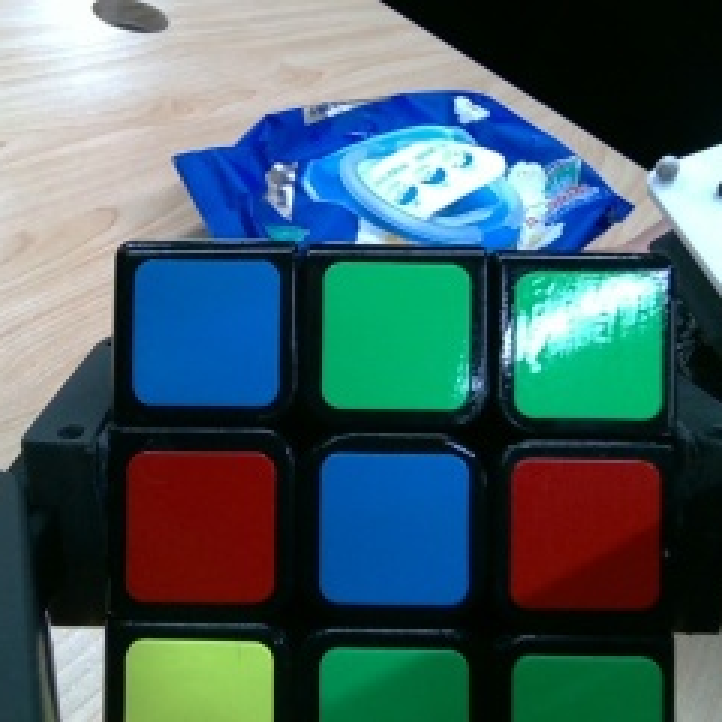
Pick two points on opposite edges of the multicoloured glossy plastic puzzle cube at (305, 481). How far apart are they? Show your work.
True size: about 6.3 cm
Opposite edges: (109, 481), (669, 481)
Size in the image = 669 - 109 = 560 px
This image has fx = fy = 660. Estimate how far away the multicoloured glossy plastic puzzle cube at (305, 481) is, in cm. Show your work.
Distance from the camera = focal length * true size / size in the image = 660 * 6.3 / 560 = 7.4 cm
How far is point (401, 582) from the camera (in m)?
0.073
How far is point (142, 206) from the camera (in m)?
0.300
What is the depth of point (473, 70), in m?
0.523
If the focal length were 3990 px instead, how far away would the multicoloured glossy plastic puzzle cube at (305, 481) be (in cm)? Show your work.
Distance from the camera = focal length * true size / size in the image = 3990 * 6.3 / 560 = 44.9 cm
